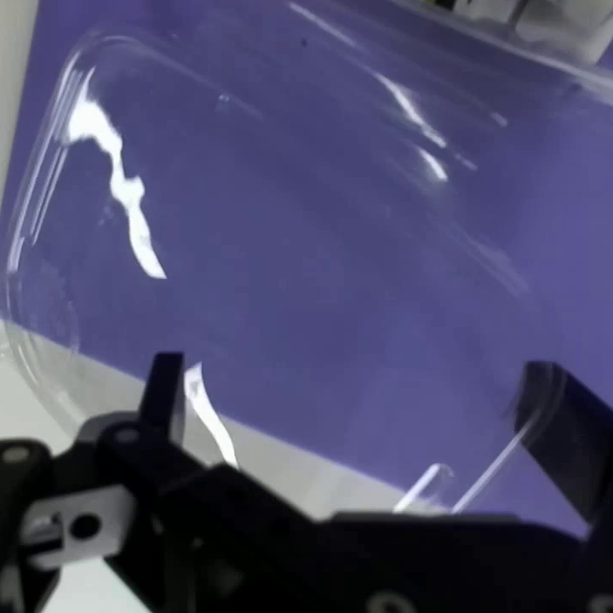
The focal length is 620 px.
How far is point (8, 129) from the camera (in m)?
0.244
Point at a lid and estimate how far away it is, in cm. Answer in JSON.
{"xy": [240, 235], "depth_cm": 21.4}
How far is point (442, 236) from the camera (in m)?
0.189
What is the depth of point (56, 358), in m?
0.251
